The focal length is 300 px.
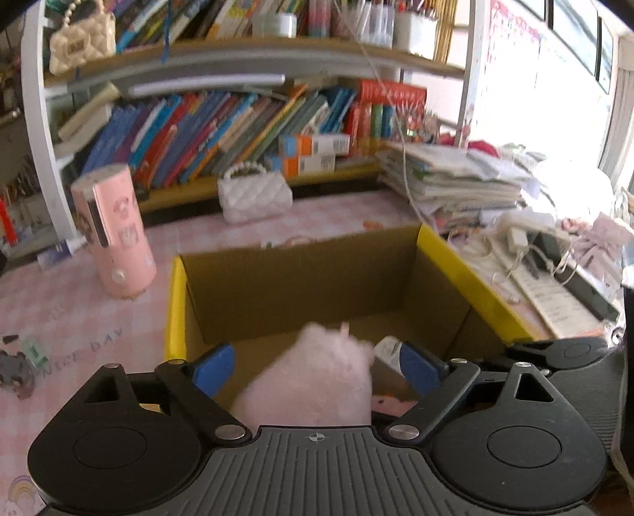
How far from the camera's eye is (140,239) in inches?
13.01

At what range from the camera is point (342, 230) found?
50.1 centimetres

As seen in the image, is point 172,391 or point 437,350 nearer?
point 172,391

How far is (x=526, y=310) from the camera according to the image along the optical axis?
14.07 inches

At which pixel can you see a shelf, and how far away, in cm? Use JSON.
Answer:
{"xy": [245, 63], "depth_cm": 51.3}

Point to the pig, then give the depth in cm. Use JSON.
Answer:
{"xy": [313, 381], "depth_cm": 14.7}

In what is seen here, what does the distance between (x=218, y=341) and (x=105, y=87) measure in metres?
0.510

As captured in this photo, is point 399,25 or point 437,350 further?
point 399,25

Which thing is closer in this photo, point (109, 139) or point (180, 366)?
point (180, 366)

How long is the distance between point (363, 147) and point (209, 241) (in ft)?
1.523

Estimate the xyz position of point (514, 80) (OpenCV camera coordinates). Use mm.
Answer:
(923, -913, 942)

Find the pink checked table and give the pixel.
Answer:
(59, 309)

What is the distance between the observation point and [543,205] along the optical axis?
3.273 ft

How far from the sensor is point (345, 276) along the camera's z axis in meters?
0.292

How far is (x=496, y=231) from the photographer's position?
492 millimetres

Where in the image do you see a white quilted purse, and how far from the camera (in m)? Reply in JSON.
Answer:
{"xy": [253, 194], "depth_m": 0.488}

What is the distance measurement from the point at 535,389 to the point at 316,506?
0.075 meters

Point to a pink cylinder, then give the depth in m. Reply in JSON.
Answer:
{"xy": [113, 234], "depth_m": 0.288}

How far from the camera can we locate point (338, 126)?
2.032 ft

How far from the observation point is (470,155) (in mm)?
546

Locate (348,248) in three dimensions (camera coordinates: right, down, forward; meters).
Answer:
(0.027, -0.024, 0.272)

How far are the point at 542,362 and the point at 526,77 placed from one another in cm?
159.2
